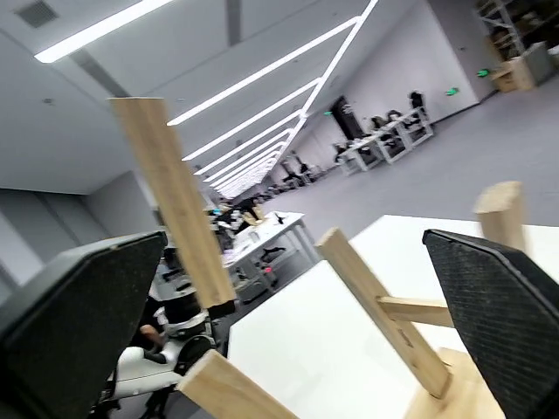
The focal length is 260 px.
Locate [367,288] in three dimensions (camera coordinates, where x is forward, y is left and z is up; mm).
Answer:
(271, -79, -67)

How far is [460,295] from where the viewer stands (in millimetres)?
79

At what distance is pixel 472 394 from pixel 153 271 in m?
0.343

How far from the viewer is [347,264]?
0.266 meters

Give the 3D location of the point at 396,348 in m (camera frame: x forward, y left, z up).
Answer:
(0.279, -0.112, -0.132)

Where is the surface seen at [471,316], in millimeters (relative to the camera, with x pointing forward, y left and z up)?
(75, -51, -26)

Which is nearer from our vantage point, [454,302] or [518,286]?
[518,286]

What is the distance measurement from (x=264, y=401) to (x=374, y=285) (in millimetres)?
148

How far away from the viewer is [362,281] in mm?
270

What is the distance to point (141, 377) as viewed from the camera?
1.304 ft

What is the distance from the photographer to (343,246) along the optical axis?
10.52 inches

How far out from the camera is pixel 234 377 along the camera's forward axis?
8.39 inches

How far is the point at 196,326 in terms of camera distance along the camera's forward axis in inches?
16.43

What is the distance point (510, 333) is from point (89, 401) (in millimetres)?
98

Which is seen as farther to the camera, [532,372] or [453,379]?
[453,379]

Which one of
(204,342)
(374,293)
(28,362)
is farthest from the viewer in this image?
(204,342)

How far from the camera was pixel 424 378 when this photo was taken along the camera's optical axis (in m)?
0.281

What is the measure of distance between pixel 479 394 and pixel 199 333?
372 mm

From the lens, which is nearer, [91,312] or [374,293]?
[91,312]

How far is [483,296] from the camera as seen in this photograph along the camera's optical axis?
0.225ft

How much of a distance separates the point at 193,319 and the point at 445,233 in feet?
1.364

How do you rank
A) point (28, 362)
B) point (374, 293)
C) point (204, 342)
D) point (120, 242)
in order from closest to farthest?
point (28, 362), point (120, 242), point (374, 293), point (204, 342)
